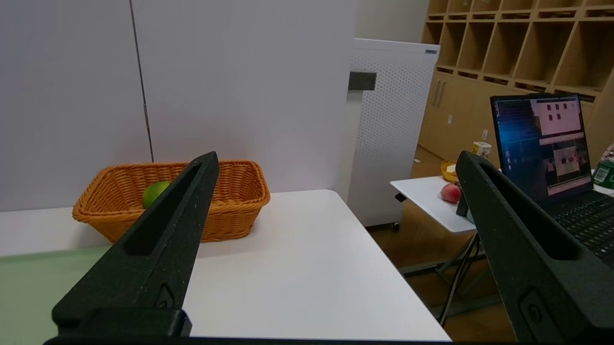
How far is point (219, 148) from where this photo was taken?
657 millimetres

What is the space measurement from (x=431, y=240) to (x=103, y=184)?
225.0 cm

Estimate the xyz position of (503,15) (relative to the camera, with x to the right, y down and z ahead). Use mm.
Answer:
(1421, -1182, 2264)

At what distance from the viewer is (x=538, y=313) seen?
0.256ft

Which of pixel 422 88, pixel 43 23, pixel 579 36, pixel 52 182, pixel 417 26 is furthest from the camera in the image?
pixel 417 26

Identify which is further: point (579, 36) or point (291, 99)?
point (579, 36)

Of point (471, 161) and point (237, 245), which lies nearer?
point (471, 161)

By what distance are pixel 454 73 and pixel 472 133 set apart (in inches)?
22.24

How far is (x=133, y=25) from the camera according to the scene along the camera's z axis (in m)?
0.519

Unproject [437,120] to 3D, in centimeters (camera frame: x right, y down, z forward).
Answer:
(120.5, -53.4, 294.1)

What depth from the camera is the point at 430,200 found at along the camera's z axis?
48.75 inches

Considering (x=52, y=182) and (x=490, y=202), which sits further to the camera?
(x=52, y=182)

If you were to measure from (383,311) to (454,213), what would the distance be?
83.5cm

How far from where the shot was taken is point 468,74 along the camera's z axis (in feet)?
8.590

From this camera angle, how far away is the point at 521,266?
85 millimetres

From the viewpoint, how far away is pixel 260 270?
492mm

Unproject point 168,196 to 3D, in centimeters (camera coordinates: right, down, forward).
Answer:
(-4.4, 0.6, 9.7)

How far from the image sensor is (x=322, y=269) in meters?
0.505

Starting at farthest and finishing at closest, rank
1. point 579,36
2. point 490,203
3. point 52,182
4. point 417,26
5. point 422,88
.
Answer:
point 417,26, point 579,36, point 422,88, point 52,182, point 490,203

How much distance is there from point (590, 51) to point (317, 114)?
2297 mm

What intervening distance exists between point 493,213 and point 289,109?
59.6 cm

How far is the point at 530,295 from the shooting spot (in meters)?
0.081

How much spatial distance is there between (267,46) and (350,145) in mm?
316
